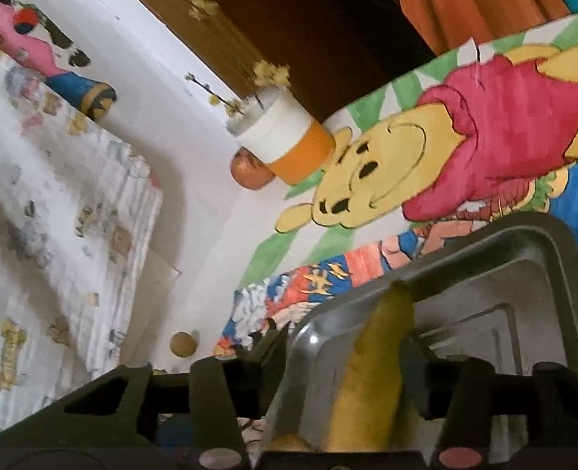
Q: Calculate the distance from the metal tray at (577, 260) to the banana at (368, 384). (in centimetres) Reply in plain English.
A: Roughly 11.0 cm in a straight line.
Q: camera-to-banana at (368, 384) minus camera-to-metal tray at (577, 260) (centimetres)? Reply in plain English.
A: 3.4 cm more distance.
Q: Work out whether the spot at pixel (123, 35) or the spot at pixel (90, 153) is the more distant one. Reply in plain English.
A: It would be the spot at pixel (123, 35).
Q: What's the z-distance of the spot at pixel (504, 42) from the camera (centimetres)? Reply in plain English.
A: The spot at pixel (504, 42) sits about 33.1 cm away.
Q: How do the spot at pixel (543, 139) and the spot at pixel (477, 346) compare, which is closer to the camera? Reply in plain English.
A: The closer one is the spot at pixel (477, 346).
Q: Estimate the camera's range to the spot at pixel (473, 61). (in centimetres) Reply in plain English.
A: The camera is 33.9 cm from the spot at pixel (473, 61).
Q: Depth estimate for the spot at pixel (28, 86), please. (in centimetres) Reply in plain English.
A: It's 38.5 cm away.
